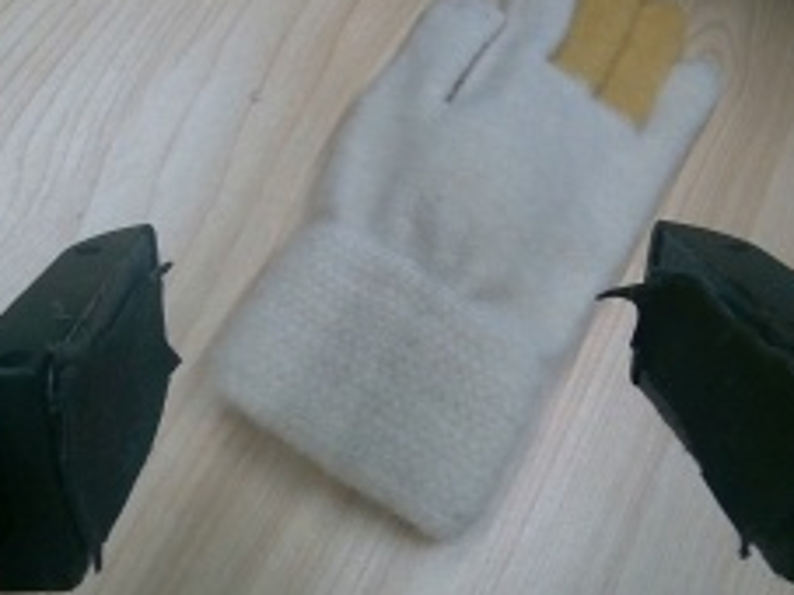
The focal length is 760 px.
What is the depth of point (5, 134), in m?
0.208
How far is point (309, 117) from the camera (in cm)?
22.8
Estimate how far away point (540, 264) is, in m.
0.209
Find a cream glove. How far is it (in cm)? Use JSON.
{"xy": [397, 348], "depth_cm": 18.6}
